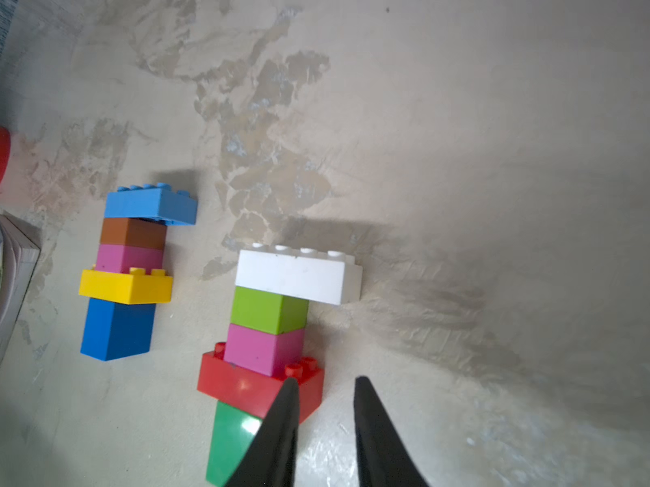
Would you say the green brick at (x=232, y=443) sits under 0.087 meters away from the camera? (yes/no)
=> no
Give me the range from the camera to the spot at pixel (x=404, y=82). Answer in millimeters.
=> 167 millimeters
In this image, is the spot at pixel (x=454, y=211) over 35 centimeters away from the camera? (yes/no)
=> no
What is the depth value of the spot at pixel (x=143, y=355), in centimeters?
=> 22.4 centimeters
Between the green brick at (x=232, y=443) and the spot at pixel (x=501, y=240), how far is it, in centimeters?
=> 16.9 centimeters
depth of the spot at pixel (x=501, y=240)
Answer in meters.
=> 0.135 meters
